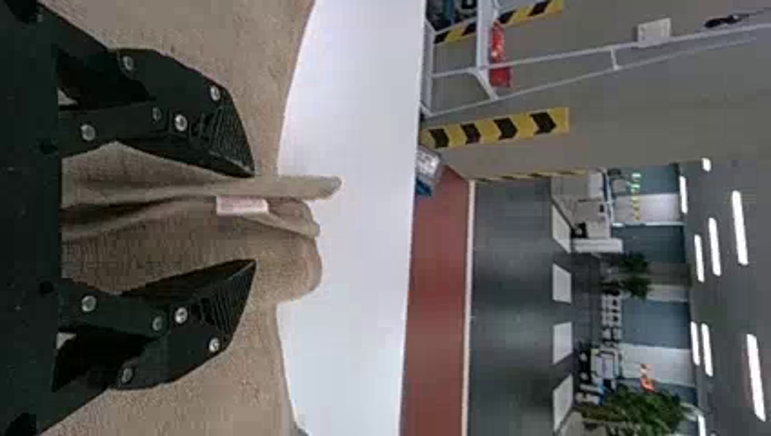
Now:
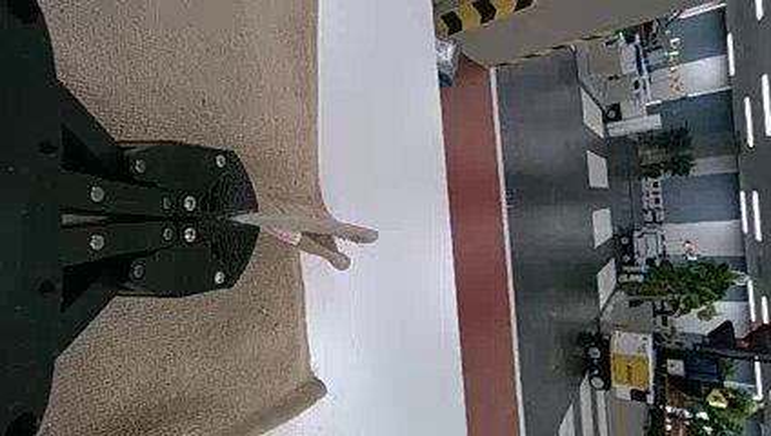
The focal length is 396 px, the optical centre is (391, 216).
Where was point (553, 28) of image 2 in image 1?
[532, 158]
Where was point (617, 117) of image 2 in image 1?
[583, 235]
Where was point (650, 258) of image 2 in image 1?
[606, 379]
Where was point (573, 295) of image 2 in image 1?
[529, 411]
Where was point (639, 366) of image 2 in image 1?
out of view
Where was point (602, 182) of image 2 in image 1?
[566, 297]
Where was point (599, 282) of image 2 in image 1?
[555, 400]
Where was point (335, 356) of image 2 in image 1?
out of view
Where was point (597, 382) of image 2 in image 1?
out of view
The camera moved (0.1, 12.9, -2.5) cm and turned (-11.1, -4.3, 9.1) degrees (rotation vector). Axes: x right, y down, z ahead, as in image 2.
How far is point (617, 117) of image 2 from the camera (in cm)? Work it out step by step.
Match in image 1: (583, 235)
Lens distortion: small
With the camera's turn undone = (583, 235) rotated by (11.1, 4.3, -9.1) degrees = (619, 122)
Shift in y = 122 - 117 = 5 px, too small to triangulate
Depth by eye ≈ 799.1 cm
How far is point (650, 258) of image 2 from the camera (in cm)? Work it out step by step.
Match in image 1: (606, 379)
Lens distortion: small
With the camera's turn undone = (606, 379) rotated by (11.1, 4.3, -9.1) degrees = (651, 263)
Shift in y = 263 - 258 = 5 px, too small to triangulate
Depth by eye ≈ 802.1 cm
